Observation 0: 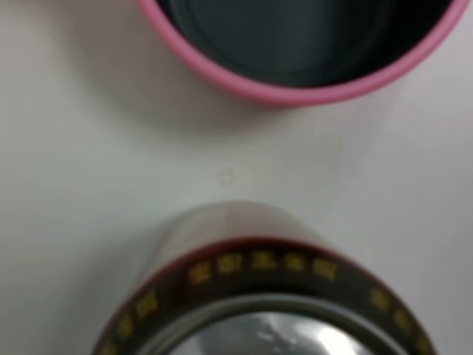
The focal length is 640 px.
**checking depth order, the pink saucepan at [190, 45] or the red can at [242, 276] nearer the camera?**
the red can

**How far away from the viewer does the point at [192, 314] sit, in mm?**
102 mm

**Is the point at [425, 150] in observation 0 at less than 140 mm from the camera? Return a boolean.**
false

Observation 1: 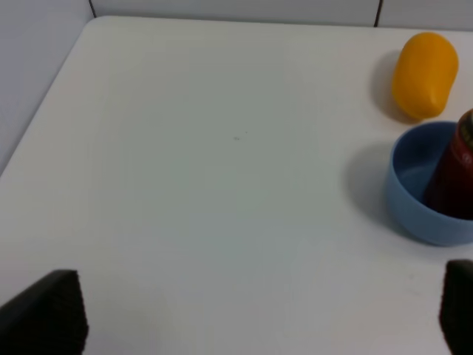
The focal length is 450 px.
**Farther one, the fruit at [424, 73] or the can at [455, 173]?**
the fruit

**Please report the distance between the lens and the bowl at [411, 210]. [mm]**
385 mm

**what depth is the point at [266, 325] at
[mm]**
368 mm

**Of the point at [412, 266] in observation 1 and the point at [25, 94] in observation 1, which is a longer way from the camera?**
the point at [25, 94] in observation 1

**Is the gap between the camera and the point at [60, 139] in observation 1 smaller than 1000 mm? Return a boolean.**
true

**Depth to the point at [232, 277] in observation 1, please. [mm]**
394 mm

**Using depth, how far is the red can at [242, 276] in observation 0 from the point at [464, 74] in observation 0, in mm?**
144 mm

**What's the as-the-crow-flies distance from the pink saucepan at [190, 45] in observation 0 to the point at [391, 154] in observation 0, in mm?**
98 mm

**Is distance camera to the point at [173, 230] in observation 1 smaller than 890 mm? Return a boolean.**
true

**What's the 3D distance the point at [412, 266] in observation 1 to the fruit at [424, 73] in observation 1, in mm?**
206 mm

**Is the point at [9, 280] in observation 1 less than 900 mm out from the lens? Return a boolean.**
true

